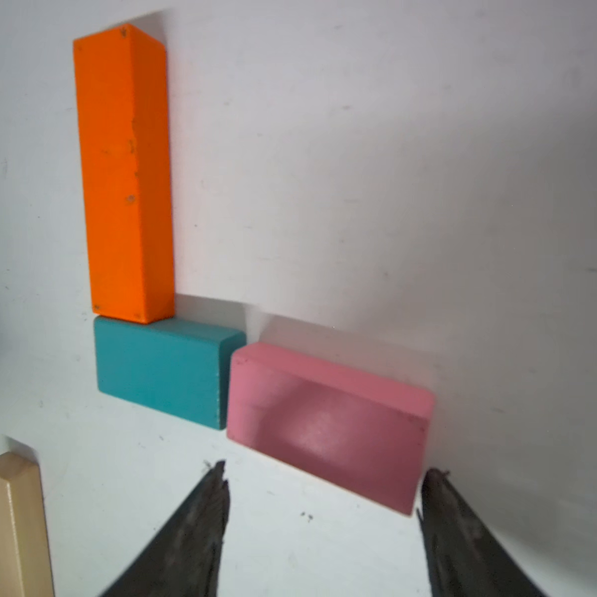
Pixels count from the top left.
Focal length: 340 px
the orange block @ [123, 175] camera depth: 10.9 cm
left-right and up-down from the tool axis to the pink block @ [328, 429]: left by 0.1 cm, up by 1.9 cm
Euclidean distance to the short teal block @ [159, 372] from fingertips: 6.7 cm
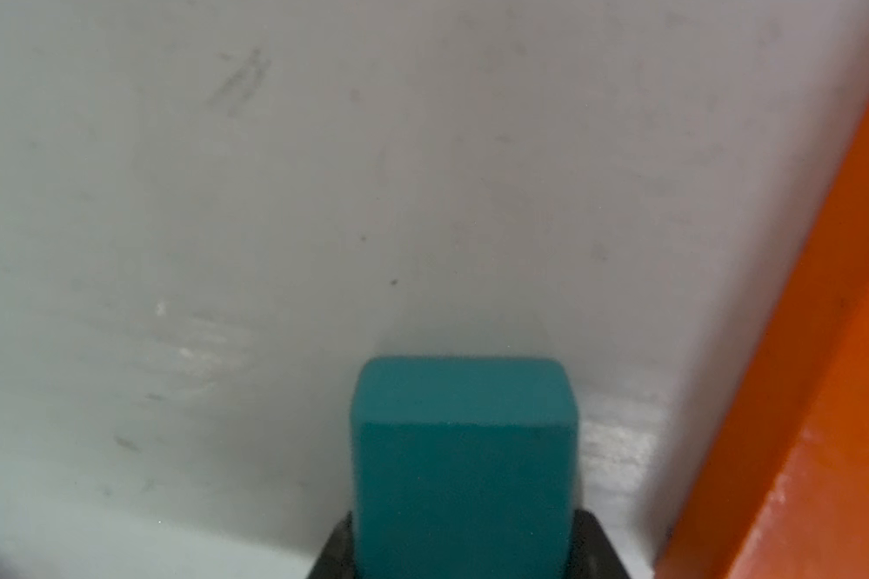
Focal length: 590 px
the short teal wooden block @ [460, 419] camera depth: 7.2 cm
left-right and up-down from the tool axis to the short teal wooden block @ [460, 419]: left by 0.1 cm, up by 3.4 cm
